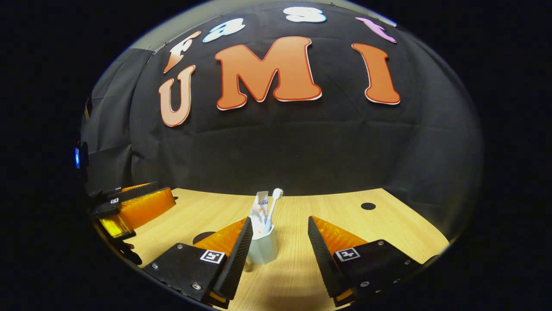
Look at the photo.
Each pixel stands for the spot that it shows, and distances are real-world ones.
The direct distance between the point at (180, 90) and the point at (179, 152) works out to 35.4 centimeters.
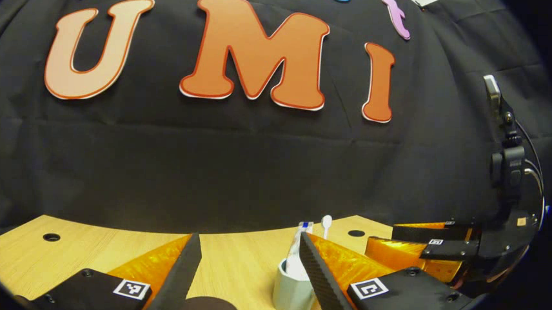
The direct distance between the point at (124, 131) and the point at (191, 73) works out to 21.6 centimeters.
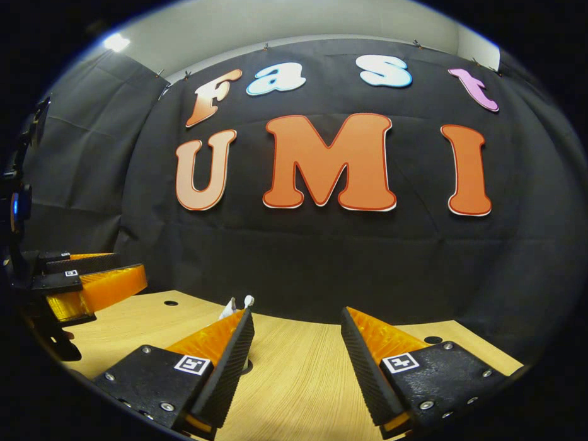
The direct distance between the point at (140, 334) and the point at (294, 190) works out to 60.3 centimeters.
